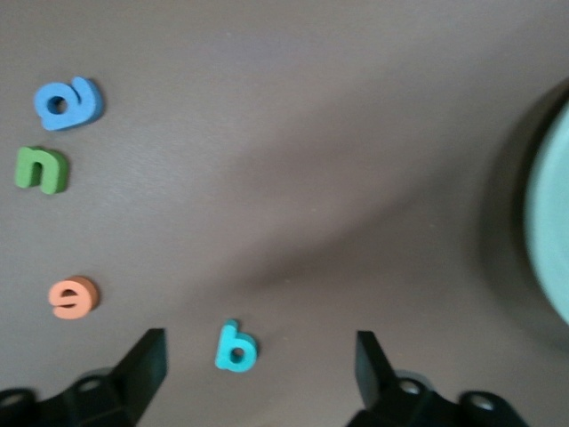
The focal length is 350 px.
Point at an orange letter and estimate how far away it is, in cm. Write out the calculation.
Pixel: (73, 298)
Edges: (66, 279), (82, 317)
Size in pixels = √((82 - 66)² + (317 - 279)²) = 41 px
True size ≈ 2.6 cm
Distance = focal length × true size / size in pixels = 350 × 2.6 / 41 = 22.2 cm
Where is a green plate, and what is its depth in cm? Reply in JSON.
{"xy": [552, 221], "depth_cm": 20.0}
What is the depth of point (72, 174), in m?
0.20
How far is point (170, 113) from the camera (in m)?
0.20
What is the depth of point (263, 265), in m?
0.22
